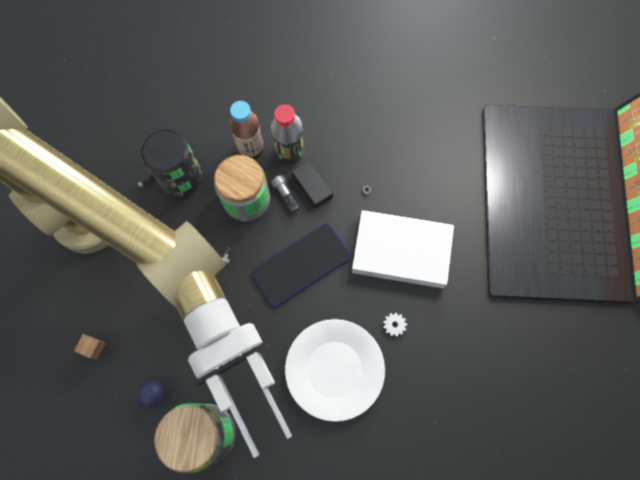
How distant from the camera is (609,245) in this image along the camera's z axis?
0.962m

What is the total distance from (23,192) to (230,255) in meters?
0.325

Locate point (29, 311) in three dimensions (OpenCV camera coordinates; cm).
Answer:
(-47.3, 11.7, 95.1)

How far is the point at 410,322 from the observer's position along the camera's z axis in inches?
37.07

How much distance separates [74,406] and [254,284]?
1.101 ft

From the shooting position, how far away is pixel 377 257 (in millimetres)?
941

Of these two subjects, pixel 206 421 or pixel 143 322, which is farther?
pixel 143 322

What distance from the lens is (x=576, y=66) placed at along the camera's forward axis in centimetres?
107.0

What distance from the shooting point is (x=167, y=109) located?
1051 millimetres

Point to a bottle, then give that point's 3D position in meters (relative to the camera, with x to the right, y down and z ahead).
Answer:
(246,130), at (-0.116, -0.173, 0.923)

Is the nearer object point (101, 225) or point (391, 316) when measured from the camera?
point (101, 225)

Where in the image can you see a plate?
(335, 370)

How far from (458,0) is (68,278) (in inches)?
34.19

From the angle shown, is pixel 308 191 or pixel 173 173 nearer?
pixel 173 173

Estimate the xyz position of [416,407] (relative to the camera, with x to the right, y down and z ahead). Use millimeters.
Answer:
(150, 260, 905)

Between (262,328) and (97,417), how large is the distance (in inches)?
11.30

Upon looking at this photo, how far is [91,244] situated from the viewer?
3.106 feet

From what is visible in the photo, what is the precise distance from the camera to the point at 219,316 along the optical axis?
29.83 inches

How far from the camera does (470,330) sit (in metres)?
0.937
